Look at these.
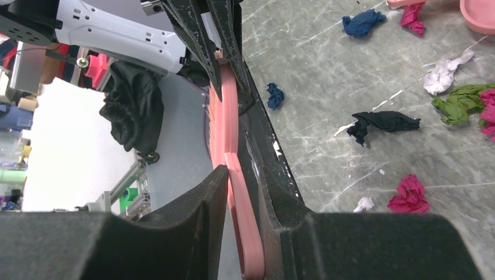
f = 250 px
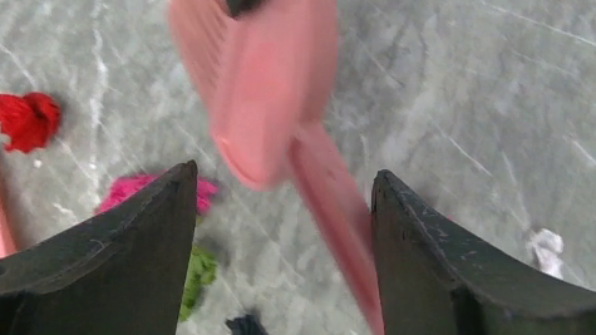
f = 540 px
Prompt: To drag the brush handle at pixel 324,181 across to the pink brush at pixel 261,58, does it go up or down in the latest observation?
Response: up

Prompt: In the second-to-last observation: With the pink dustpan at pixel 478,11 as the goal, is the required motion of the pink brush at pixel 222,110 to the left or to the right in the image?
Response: right

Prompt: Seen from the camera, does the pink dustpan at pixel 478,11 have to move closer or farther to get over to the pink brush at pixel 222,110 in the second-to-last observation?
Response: closer

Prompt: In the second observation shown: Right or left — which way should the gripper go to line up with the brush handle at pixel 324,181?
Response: right

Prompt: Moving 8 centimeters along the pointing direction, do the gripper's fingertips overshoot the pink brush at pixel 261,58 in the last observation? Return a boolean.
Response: true

